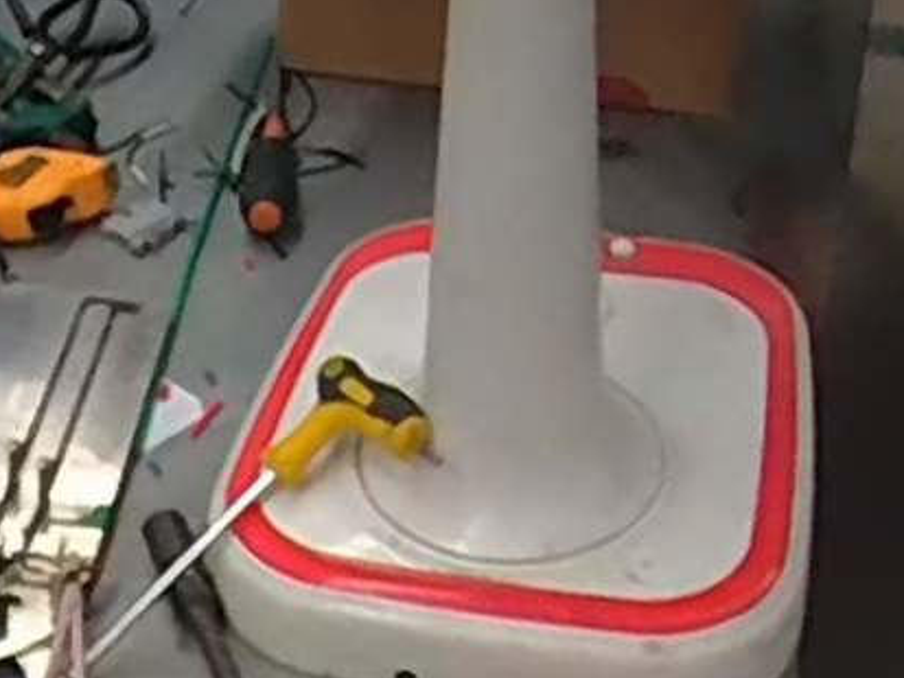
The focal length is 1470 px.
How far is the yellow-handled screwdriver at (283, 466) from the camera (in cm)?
59.6
